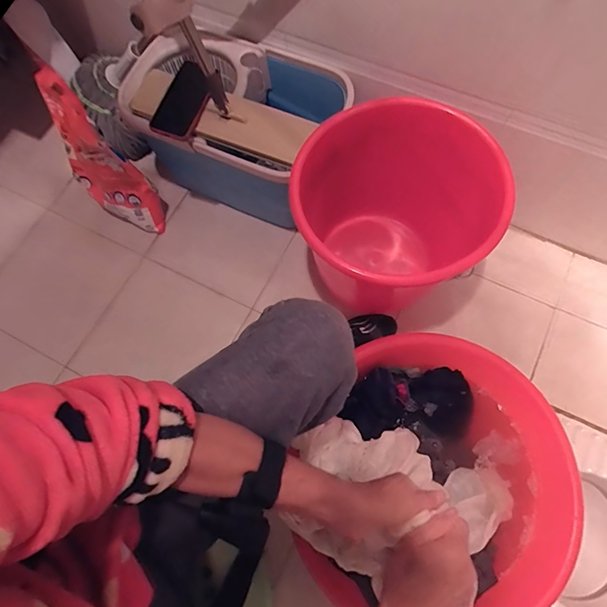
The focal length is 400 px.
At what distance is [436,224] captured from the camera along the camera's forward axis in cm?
95.1

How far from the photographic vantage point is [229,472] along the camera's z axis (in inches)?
14.09

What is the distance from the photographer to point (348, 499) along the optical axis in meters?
0.38

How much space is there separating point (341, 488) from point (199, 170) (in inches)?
40.79

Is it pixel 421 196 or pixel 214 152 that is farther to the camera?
pixel 421 196

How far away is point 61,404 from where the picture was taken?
0.27 m

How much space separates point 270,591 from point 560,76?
1.04 m

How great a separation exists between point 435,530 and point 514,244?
2.483 feet

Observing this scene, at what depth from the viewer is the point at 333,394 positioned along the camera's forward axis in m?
0.42

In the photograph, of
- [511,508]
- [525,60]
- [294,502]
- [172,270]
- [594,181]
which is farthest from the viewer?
[172,270]

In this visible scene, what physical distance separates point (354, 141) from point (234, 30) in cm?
40.3

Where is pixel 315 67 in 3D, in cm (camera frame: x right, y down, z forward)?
(2.7, -53.3, 90.6)

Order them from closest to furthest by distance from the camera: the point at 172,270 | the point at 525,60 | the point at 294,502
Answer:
the point at 294,502 → the point at 525,60 → the point at 172,270

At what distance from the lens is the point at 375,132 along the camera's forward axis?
73.6 cm

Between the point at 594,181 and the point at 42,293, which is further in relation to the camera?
the point at 42,293

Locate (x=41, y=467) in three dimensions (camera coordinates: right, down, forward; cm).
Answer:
(-15.7, 9.8, 24.0)

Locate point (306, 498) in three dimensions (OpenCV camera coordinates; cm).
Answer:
(0.3, 18.2, 37.4)

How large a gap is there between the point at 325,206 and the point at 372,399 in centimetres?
41.0

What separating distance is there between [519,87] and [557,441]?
0.62 m

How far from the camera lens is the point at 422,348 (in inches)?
29.94

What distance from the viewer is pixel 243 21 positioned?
33.43 inches

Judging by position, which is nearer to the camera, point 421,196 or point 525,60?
point 525,60

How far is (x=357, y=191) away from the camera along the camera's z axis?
85.0 cm
